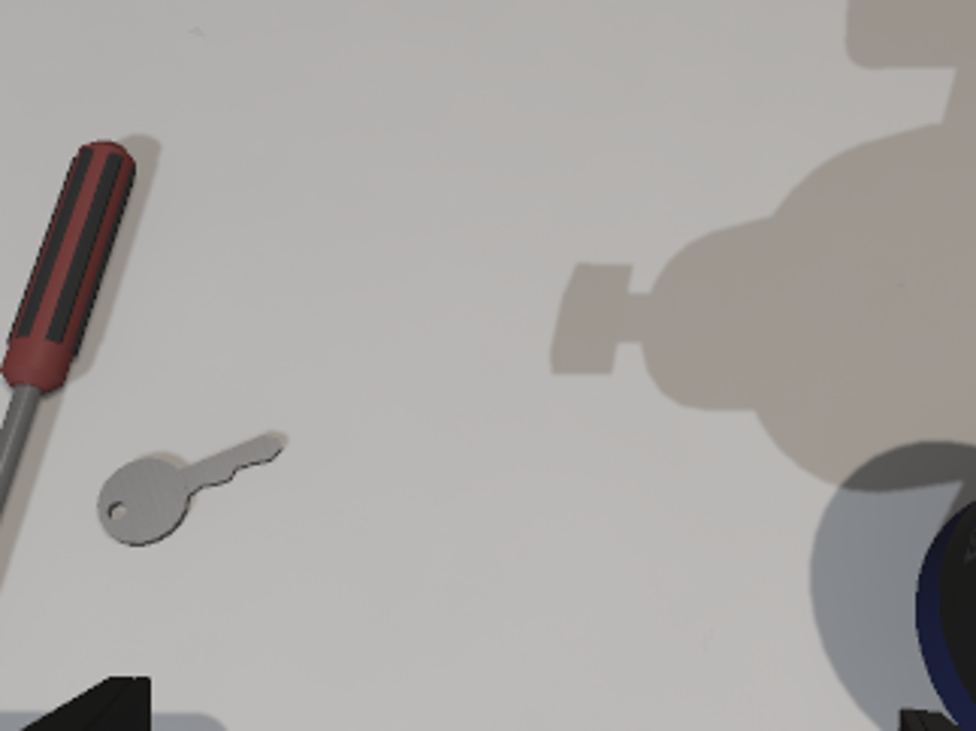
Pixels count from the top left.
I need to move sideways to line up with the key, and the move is 90mm to the left.
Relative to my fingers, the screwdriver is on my left.
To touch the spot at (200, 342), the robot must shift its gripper 91mm to the left, 10mm up and 153mm forward.
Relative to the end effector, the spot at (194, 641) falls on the left.
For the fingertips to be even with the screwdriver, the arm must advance 131mm.
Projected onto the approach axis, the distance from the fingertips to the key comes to 129mm.
